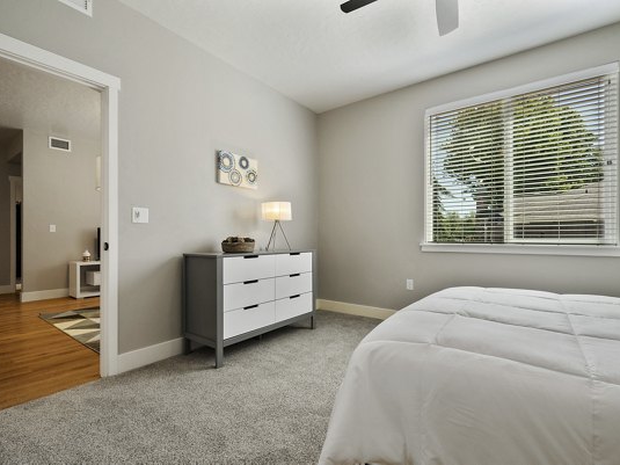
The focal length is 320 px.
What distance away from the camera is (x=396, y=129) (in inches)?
143

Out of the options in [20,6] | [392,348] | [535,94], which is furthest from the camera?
[535,94]

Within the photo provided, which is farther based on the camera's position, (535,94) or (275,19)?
(535,94)

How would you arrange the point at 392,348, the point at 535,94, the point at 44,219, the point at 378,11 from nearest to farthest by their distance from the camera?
1. the point at 392,348
2. the point at 378,11
3. the point at 535,94
4. the point at 44,219

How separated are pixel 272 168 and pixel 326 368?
2202mm

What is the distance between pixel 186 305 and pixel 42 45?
1.98m

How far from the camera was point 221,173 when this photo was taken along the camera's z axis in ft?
9.83

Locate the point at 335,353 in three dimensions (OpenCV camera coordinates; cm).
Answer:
(21, 100, 266)

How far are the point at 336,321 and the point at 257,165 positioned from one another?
1.93 m

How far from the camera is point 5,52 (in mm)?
1761

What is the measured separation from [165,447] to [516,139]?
11.4 ft

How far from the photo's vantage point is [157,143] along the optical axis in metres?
2.51

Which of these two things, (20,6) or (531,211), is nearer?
(20,6)

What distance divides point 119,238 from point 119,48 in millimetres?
1373

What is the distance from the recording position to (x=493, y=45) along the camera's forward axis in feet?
9.26

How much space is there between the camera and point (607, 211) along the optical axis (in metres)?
2.58

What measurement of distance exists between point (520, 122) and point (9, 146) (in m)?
7.57

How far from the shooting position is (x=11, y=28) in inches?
70.4

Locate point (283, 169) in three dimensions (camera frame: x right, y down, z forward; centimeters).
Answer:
(-32, -74, 377)

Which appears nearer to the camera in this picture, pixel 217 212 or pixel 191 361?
pixel 191 361

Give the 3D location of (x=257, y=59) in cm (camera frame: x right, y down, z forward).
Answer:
(-50, -164, 304)

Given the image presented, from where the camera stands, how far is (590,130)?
2.65 meters

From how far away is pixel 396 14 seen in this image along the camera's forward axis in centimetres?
242
